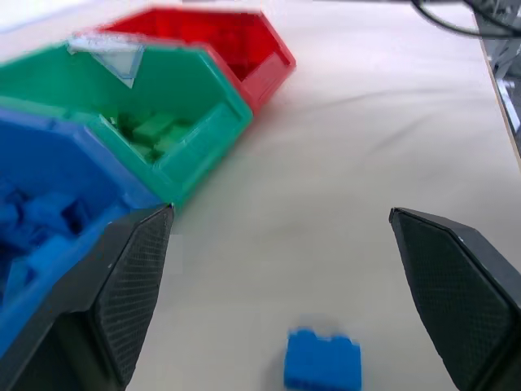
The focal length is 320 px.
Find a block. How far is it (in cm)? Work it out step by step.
Location: (319, 362)
Edge pixels: (285, 360), (361, 360)
Apparent size = 361 - 285 = 76 px
Actual size ~ 3.2 cm
Distance = focal length * actual size / apparent size = 320 * 3.2 / 76 = 13.5 cm
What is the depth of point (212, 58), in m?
0.243
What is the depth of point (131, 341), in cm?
6.9
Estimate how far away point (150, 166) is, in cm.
18.9
